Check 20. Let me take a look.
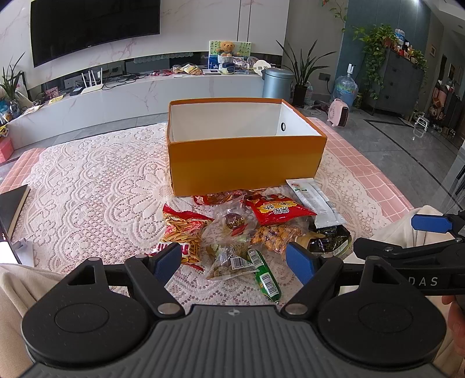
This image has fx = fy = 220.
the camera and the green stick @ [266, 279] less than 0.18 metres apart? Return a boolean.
false
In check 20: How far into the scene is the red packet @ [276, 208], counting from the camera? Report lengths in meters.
Approximately 0.32 metres.
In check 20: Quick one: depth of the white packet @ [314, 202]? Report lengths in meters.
Looks like 0.36 metres.
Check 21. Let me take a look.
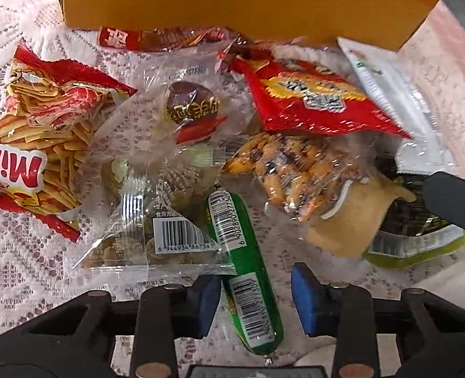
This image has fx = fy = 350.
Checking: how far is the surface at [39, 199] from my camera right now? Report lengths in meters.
Looks like 0.14 metres.
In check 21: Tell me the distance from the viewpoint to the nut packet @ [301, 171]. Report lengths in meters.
0.18 metres.
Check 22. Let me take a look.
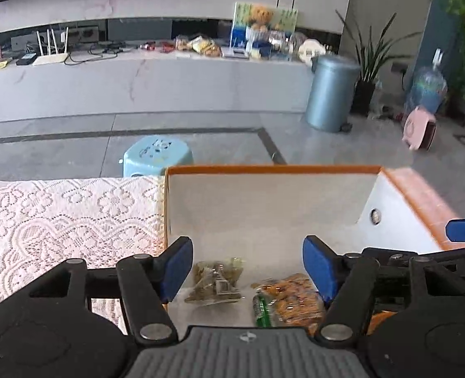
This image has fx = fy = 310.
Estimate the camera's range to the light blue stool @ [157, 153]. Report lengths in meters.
Estimated at 1.03 metres.
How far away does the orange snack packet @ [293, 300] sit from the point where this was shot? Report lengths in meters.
It's about 0.31 metres away.
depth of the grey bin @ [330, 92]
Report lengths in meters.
Looks like 1.51 metres.
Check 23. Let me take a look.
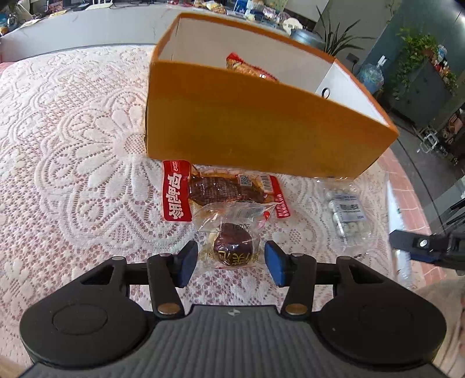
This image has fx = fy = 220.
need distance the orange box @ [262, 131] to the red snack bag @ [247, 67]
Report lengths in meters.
Estimated: 0.09 metres.
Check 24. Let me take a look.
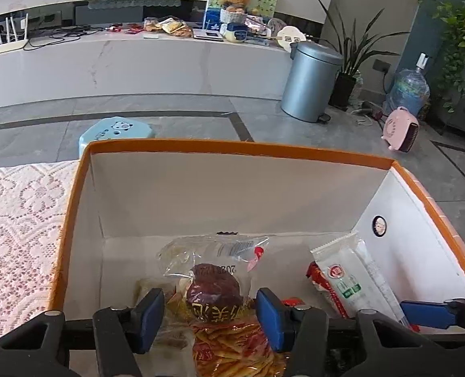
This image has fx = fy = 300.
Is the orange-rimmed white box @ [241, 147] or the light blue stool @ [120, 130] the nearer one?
The closer one is the orange-rimmed white box.
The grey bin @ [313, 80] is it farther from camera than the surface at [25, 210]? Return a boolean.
true
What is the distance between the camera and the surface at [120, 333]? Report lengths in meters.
I'd estimate 0.08 metres.
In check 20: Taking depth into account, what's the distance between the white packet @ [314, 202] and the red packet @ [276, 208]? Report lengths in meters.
About 0.09 metres, straight-line.
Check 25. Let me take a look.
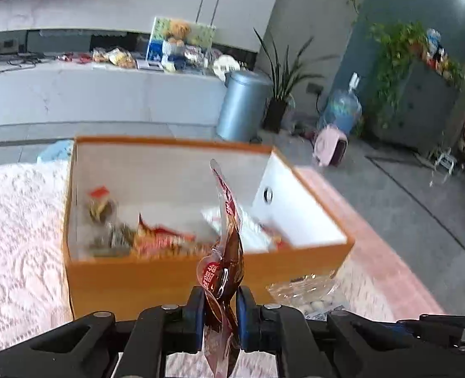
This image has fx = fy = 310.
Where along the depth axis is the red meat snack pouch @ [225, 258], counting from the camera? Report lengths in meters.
Around 0.14 metres.
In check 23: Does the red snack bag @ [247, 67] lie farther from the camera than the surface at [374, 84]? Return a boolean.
false
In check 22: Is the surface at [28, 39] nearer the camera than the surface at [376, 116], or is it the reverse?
the surface at [28, 39]
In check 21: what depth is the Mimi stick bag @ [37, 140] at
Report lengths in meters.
The depth is 0.13 metres.
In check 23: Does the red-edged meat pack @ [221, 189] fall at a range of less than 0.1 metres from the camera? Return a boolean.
false
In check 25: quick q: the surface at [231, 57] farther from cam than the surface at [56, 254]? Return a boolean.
true
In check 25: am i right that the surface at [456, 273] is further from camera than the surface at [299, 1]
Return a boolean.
false
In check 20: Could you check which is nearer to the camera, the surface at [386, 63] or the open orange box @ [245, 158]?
The open orange box @ [245, 158] is closest.
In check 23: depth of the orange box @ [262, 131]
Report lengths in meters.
Depth: 0.20 metres.
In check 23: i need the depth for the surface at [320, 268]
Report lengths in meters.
It's roughly 0.09 metres from the lens.
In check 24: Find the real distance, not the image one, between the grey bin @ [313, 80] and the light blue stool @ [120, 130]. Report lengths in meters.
It's about 0.98 metres.
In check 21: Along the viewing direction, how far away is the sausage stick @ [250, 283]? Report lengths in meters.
Roughly 0.16 metres from the viewpoint.
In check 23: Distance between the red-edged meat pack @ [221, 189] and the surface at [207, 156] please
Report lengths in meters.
Just about 0.04 metres.
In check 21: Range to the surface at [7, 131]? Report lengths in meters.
Around 0.13 metres.
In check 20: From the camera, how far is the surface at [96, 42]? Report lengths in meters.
It's about 1.16 metres away.
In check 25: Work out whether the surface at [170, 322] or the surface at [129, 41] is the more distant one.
The surface at [129, 41] sits farther back.
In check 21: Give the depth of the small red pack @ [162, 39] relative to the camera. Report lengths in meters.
That's 0.20 metres.
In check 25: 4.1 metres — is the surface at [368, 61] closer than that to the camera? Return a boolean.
true
